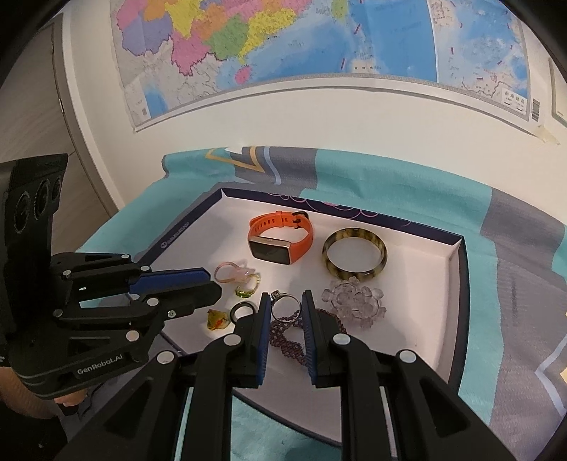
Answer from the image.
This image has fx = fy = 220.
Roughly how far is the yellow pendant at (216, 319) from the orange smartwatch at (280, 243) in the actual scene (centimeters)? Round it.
9 centimeters.
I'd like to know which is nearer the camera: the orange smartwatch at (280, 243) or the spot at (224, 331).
The spot at (224, 331).
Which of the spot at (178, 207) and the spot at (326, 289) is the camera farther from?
The spot at (178, 207).
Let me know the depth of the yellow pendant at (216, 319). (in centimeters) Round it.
17 centimeters.
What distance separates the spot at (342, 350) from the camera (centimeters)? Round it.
7 centimeters.
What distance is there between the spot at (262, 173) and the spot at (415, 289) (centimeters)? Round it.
30 centimeters.
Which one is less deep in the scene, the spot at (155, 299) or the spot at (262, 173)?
The spot at (155, 299).
